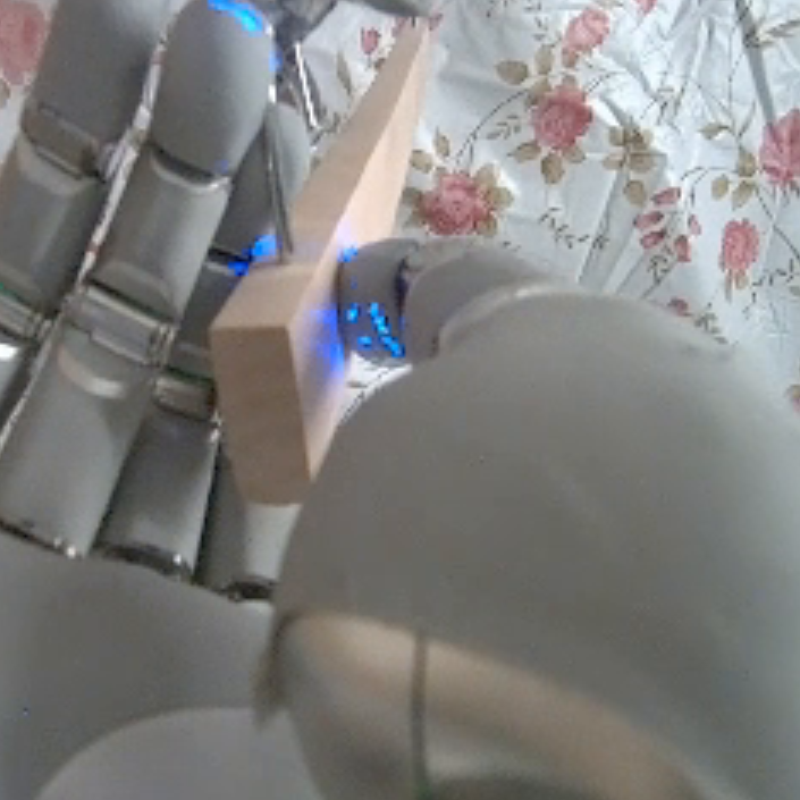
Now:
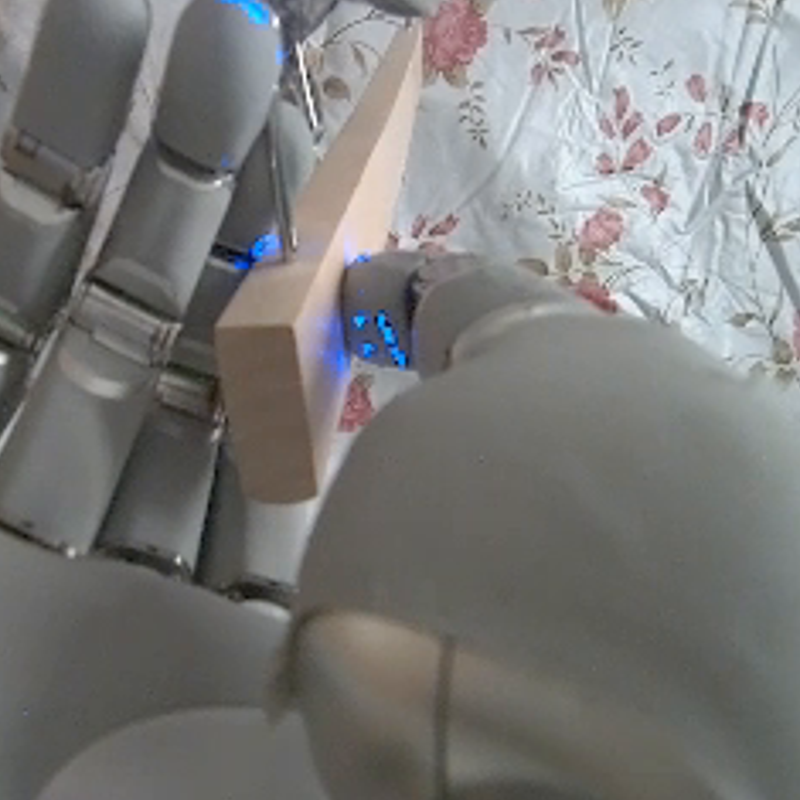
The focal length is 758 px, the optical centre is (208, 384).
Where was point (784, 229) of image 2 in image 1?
[767, 35]
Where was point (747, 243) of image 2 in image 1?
[728, 49]
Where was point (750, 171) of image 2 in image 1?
out of view
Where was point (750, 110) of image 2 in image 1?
out of view
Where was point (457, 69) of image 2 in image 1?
out of view
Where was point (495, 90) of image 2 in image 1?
out of view
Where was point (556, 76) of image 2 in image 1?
out of view
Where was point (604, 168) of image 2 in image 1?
out of view
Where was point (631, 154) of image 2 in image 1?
out of view
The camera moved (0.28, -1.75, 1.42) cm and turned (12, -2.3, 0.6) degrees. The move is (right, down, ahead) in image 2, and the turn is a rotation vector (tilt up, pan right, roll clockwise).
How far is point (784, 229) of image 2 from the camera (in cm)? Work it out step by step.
Match in image 1: (767, 35)
Lens distortion: small, but non-square pixels can throw off triangulation
Depth: about 65.1 cm
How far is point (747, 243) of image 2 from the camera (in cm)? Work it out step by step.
Match in image 1: (728, 49)
Lens distortion: small, but non-square pixels can throw off triangulation
Depth: about 65.1 cm
